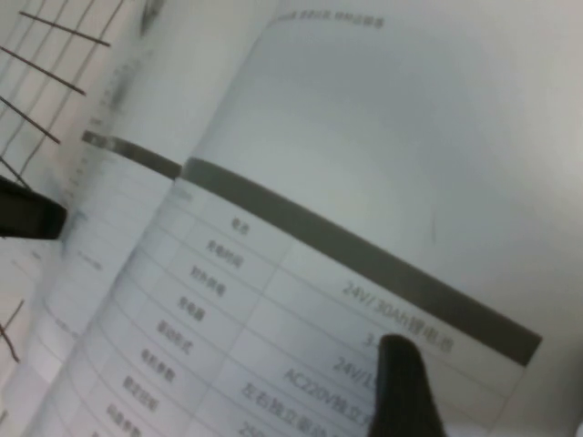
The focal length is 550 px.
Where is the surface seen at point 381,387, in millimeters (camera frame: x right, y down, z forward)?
(16, 27, 95)

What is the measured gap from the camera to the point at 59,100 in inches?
18.47

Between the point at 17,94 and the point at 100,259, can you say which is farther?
the point at 17,94

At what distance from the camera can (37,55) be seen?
532 millimetres

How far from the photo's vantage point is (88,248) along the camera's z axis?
313 mm

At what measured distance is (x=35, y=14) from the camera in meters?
0.578

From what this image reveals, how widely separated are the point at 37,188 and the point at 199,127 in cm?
21.1

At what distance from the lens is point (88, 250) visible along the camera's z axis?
0.313 metres

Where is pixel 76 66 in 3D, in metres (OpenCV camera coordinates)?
(-0.181, -0.139, 0.473)

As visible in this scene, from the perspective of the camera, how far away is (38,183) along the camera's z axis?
0.435 m

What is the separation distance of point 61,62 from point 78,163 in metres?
0.145

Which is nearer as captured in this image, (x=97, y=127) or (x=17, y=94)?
(x=97, y=127)

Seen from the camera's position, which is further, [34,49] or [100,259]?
[34,49]

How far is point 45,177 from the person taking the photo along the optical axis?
0.433 meters

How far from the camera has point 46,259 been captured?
350 mm

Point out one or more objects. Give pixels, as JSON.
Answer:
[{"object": "page", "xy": [383, 164]}]

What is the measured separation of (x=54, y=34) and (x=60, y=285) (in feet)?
1.028

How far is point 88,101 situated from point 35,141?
6.8cm
